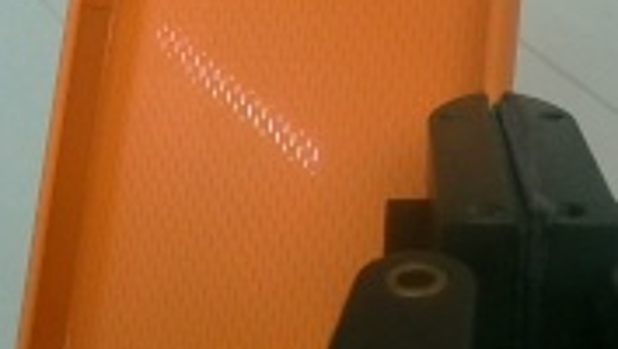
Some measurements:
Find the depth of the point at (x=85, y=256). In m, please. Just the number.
0.127
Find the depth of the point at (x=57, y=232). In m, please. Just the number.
0.122
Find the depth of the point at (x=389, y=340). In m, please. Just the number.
0.062
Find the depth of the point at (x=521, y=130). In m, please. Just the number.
0.088
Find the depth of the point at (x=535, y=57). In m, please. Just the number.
0.209
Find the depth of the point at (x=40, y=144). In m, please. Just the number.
0.249
